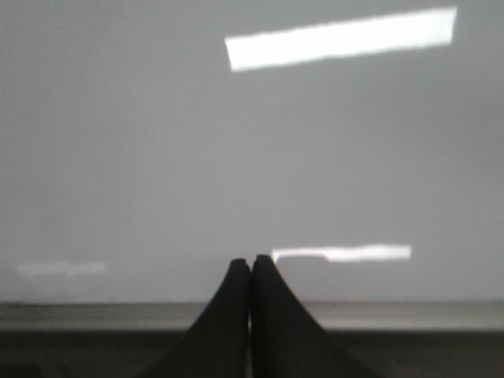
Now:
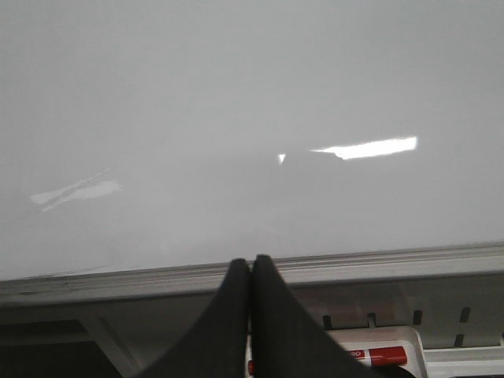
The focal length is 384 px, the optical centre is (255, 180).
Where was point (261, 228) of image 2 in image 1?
hidden
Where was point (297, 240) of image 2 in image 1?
hidden
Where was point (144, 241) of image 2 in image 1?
[127, 271]
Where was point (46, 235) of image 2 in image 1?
[28, 258]
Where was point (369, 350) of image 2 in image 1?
out of view
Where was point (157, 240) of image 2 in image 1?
[140, 272]
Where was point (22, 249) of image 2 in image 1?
[0, 271]
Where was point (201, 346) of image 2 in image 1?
on the gripper
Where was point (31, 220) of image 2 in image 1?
[17, 241]
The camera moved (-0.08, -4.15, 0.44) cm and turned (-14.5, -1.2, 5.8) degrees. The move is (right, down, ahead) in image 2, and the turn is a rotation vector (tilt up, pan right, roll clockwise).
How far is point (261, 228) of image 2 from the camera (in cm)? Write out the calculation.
Match in image 1: hidden, so can't triangulate
Depth by eye ~ 26.6 cm
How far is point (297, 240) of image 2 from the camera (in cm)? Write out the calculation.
Match in image 1: hidden, so can't triangulate
Depth by eye ~ 26.3 cm
